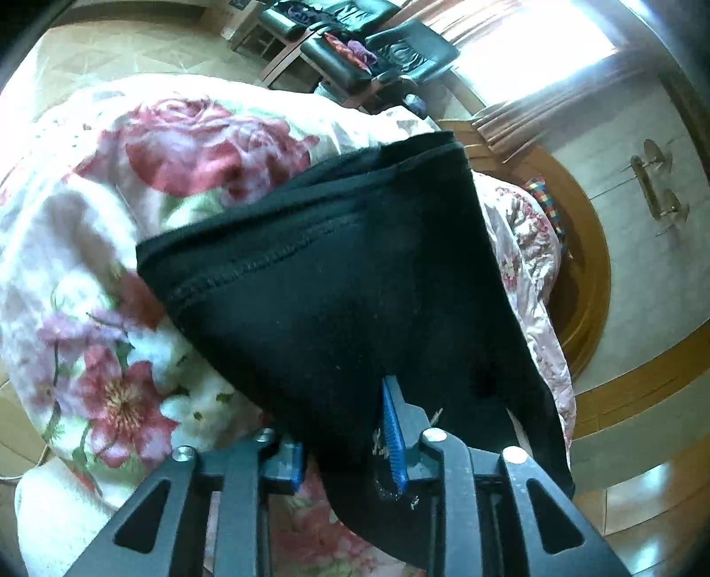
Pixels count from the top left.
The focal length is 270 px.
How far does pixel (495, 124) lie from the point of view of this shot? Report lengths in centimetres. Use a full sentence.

Along the camera's viewing axis, pixel (495, 124) is 121.7 cm out.

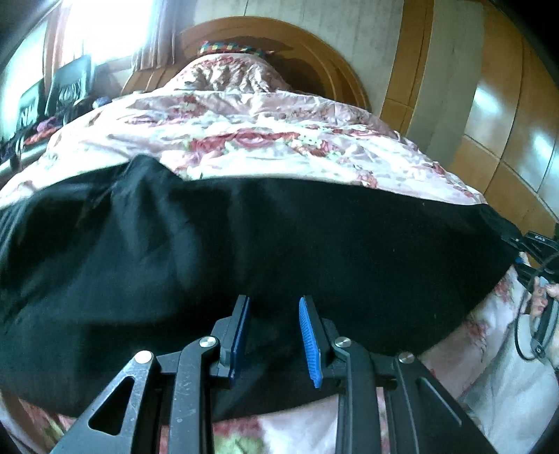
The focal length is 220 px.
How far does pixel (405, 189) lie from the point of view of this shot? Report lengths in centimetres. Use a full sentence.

Along the camera's viewing axis, pixel (405, 189) is 33.7 cm out.

